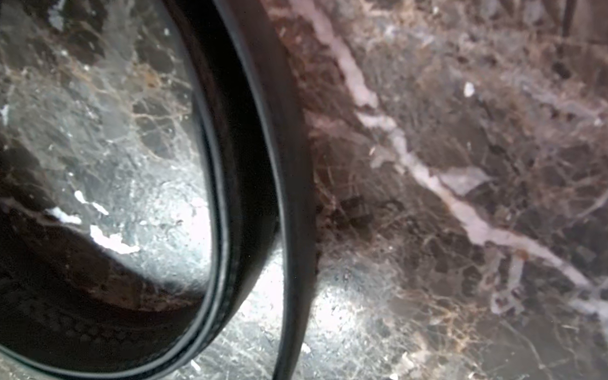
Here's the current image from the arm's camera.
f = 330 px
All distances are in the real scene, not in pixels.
How far off is pixel 563,32 from pixel 591,229? Answer: approx. 5.5 cm
Depth to pixel 538,126, please. Answer: approx. 9.7 cm
What distance is pixel 561,219 from the camera at? Answer: approx. 10.1 cm
Compared with pixel 37,70, is pixel 530,261 closer to the camera? Yes or no? Answer: yes
what's the real distance pixel 597,51 to pixel 538,126 Answer: approx. 2.1 cm
Kindly provide the distance between pixel 561,219 and pixel 530,261. Answer: approx. 1.5 cm
Tell me the distance from the camera to pixel 563,32. Answer: approx. 9.2 cm
